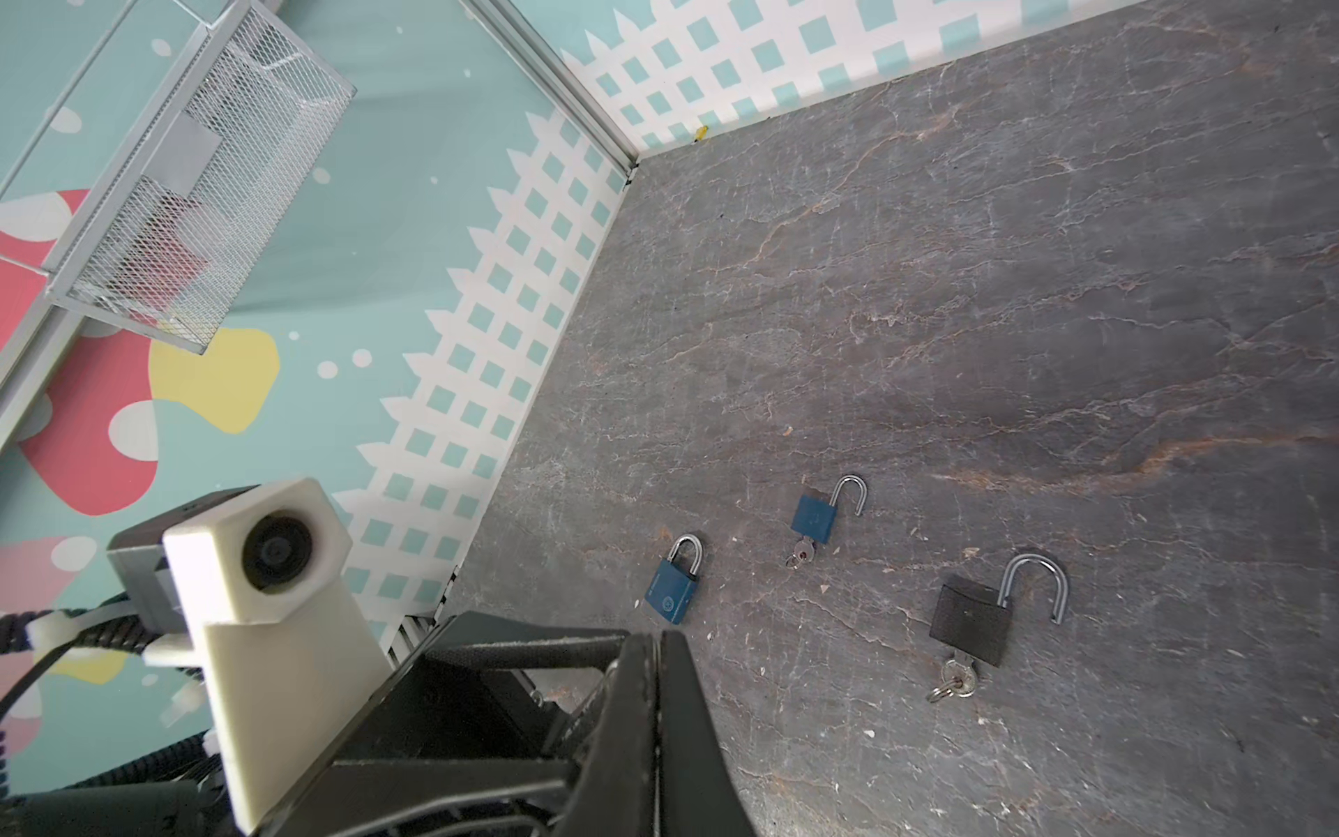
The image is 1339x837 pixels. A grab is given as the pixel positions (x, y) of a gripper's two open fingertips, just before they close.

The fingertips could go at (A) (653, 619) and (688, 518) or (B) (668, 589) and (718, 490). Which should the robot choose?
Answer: A

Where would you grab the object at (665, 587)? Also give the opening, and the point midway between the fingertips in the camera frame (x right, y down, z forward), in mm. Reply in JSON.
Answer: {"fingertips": [[642, 574], [716, 599]], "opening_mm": 80, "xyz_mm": [16, 142, 384]}

